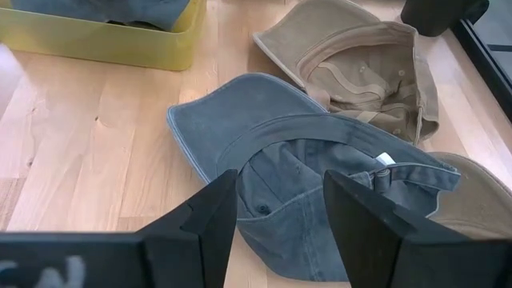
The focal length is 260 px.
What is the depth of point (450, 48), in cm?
45.5
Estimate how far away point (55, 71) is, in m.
0.328
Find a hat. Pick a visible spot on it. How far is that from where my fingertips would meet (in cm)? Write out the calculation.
Where the fingertips would meet: at (279, 186), depth ≈ 10.9 cm
Hat: at (346, 53), depth ≈ 38.3 cm
Forward = object depth - fingertip depth = 38.3 - 10.9 = 27.4 cm
Right of the fingertips ≈ 12.5 cm
Down from the fingertips ≈ -15.1 cm
Total distance = sqrt(forward^2 + right^2 + down^2) = sqrt(27.4^2 + 12.5^2 + (-15.1)^2) = 33.7 cm
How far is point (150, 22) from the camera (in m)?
0.299
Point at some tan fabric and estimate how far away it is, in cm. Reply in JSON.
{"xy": [475, 207], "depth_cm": 26.7}
